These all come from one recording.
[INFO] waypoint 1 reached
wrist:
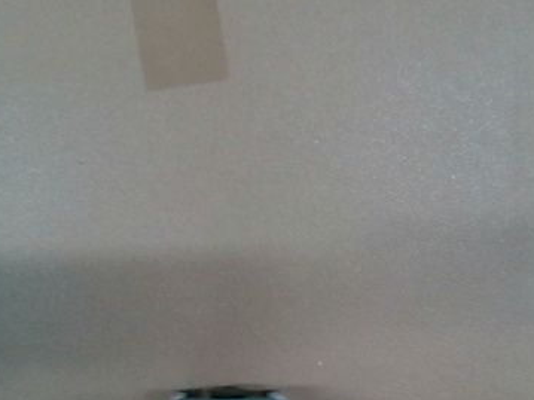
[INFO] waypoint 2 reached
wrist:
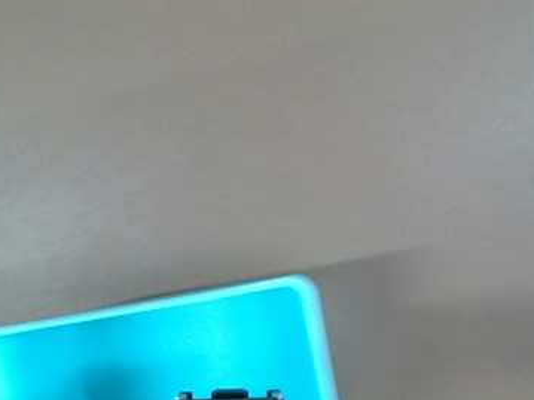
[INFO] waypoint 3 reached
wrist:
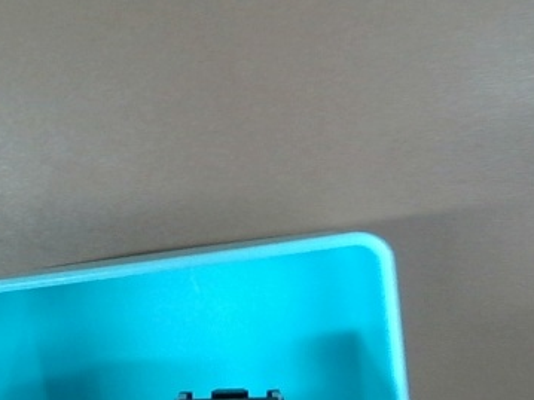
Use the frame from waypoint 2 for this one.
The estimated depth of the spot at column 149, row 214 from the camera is 29.5 centimetres.
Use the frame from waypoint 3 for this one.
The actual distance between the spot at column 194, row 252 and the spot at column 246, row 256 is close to 6.7 centimetres.
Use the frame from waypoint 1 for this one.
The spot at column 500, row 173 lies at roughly 16.6 centimetres from the camera.
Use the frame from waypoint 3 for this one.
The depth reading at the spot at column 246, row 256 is 15.1 centimetres.
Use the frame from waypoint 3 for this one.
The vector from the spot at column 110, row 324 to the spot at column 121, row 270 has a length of 7.8 centimetres.
